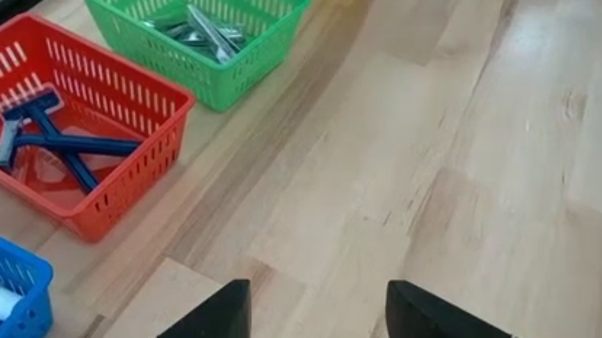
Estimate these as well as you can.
(1) In the camera image, which side of the silvery packets seen at (191,29) is the gripper on: left or right?
Solution: right
(2) If the robot picked up the silvery packets seen at (191,29), which horizontal direction would it need to carry it to reach the dark blue razors seen at (50,134)?
Solution: left
(3) Relative to the photo, should the dark blue razors seen at (50,134) be pushed down or up so it arrives at the silvery packets seen at (191,29)?
Solution: up
(4) Will the fingertips go beyond the dark blue razors seen at (50,134) if the gripper is pushed forward 30 cm? (yes/no)
Solution: yes
